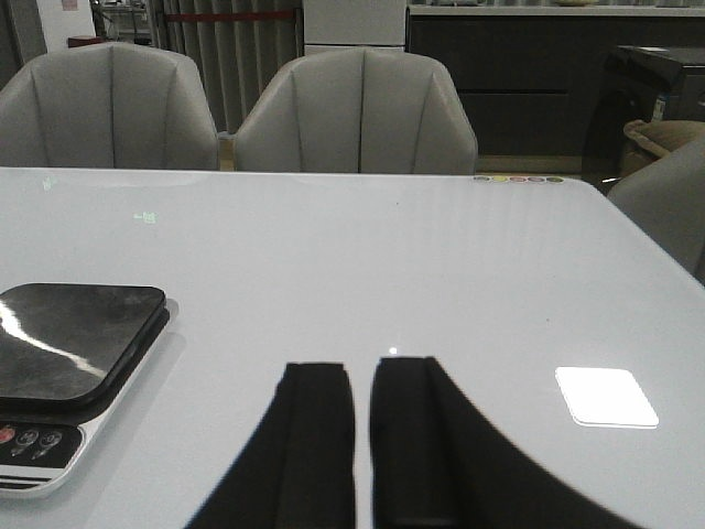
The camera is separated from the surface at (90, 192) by 0.791 metres.
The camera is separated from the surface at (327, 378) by 0.105 metres.
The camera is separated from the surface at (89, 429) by 0.329 metres.
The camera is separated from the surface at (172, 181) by 0.838 metres.
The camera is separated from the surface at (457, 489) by 0.076 metres.
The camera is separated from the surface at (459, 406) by 0.093 metres.
